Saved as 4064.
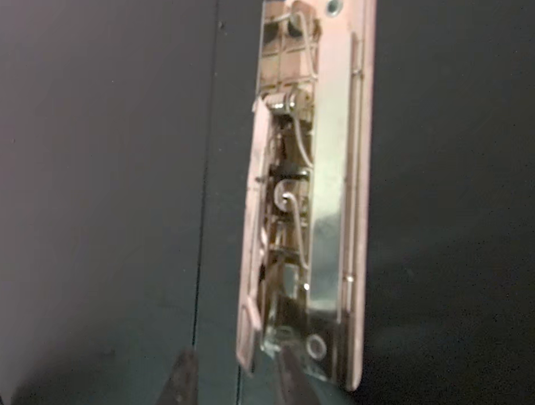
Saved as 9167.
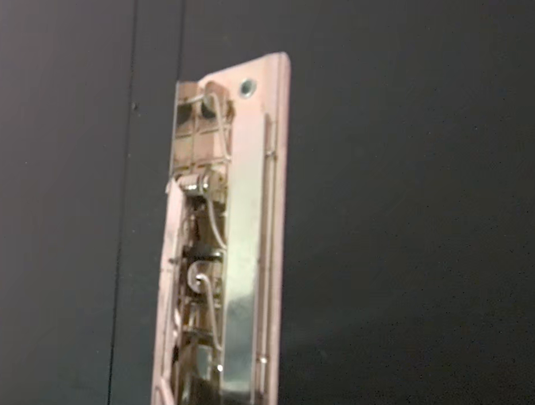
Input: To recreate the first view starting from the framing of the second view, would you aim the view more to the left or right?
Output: left
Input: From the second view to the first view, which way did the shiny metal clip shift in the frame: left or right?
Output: right
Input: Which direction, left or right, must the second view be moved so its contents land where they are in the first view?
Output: right
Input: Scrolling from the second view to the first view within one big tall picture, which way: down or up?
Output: down
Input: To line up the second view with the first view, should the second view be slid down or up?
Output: up
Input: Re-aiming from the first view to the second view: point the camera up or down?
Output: up
